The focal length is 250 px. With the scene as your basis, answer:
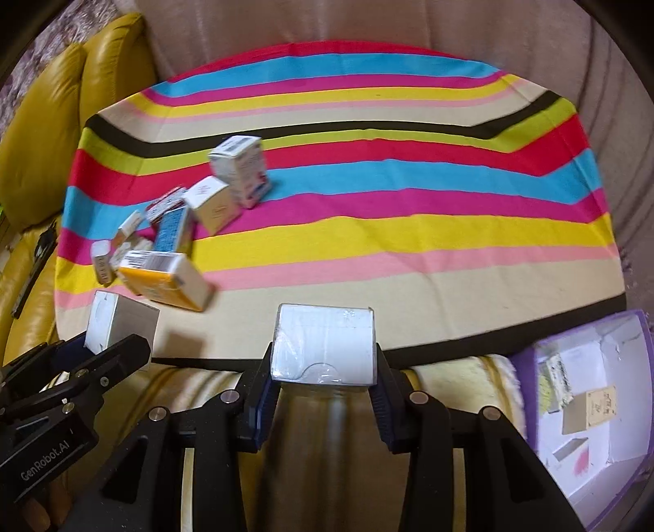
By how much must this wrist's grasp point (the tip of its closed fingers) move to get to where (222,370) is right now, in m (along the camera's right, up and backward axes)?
(-0.072, -0.026, -0.032)

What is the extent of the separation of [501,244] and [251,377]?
24.2cm

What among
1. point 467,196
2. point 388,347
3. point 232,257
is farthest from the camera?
point 467,196

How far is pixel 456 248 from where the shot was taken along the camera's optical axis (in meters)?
0.200

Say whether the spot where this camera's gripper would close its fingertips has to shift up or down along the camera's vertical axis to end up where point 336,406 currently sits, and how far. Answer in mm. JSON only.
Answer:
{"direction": "down", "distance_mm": 30}

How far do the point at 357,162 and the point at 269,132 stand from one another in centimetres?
17.2

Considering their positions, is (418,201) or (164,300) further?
(418,201)

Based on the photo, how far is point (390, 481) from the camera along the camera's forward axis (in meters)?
0.086

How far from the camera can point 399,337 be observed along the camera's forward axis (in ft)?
0.535

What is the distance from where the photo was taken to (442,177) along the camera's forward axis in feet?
0.852

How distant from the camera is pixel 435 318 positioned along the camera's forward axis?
16.8 centimetres

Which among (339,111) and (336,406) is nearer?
(336,406)

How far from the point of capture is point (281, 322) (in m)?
0.100

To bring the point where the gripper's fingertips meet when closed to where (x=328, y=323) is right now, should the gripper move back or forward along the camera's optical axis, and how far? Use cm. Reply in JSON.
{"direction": "back", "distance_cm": 3.0}

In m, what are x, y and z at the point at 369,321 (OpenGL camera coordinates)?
(0.019, -0.016, -0.099)

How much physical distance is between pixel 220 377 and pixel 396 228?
0.185 metres

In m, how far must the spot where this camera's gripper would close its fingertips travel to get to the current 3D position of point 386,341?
0.054

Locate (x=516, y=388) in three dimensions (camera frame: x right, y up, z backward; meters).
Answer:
(0.140, -0.078, -0.130)

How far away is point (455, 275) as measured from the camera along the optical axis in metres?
0.186

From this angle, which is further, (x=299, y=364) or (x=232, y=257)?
(x=232, y=257)

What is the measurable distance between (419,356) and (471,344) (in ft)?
0.139

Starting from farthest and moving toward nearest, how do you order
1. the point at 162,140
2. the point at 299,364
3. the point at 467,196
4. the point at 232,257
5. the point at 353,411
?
the point at 162,140 > the point at 467,196 > the point at 232,257 > the point at 353,411 > the point at 299,364

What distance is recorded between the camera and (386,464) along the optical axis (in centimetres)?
9.3

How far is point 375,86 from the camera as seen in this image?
1.279ft

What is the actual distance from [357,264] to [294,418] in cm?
12.4

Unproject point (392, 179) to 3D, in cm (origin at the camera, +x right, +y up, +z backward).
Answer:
(7.8, 11.4, -25.9)

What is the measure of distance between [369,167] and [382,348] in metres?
0.212
